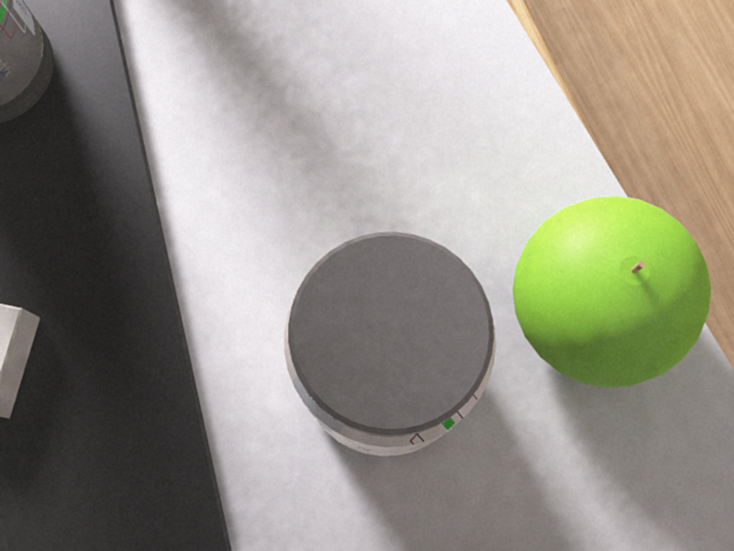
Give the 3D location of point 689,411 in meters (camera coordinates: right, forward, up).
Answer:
(0.149, 0.409, -0.063)

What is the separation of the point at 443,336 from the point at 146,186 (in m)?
0.18

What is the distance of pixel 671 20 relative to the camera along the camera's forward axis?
1229mm

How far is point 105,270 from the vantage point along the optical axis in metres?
0.41

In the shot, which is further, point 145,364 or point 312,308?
point 145,364

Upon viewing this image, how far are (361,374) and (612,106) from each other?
98.7cm

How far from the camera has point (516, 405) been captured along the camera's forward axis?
1.346 feet

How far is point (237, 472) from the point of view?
1.324 ft

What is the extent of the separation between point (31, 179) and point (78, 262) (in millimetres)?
48

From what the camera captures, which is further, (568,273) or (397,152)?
(397,152)

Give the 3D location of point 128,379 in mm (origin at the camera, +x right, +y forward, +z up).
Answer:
(-108, 401, -47)

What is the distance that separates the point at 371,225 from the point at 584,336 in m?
0.12

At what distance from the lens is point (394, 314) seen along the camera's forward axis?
1.023 ft

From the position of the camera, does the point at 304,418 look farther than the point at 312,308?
Yes

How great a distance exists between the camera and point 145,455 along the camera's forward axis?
0.39 m

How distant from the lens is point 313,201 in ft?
1.42

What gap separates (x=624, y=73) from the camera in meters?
1.21
